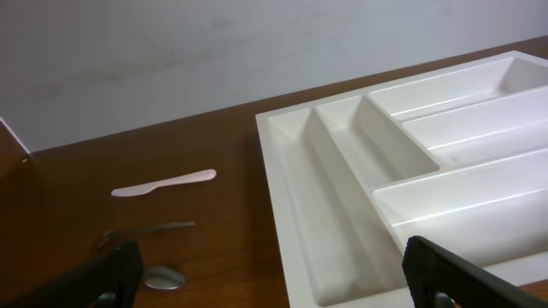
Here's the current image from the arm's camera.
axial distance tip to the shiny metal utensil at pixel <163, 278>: 0.126 meters
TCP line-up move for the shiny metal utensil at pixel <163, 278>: 0.113 meters left / 0.165 meters down
